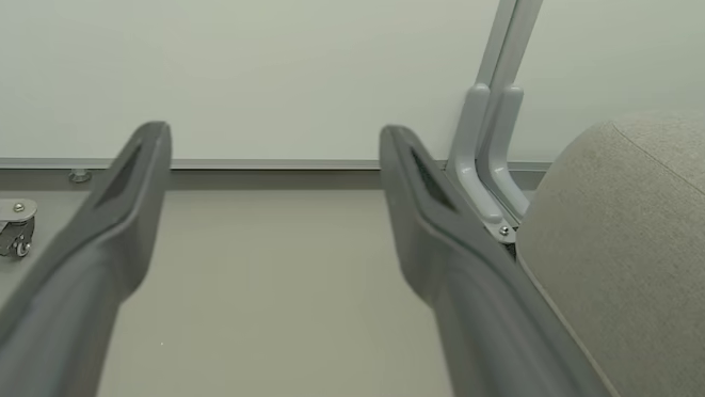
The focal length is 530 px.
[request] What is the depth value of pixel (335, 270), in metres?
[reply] 0.836 m.
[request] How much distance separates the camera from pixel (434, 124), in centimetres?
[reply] 95.2 cm.
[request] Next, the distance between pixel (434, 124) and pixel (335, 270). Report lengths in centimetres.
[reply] 31.8 cm.
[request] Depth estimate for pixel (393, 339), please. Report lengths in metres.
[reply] 0.758 m.
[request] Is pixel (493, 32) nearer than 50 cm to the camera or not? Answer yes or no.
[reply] No.
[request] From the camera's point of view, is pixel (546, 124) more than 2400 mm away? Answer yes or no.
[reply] No.
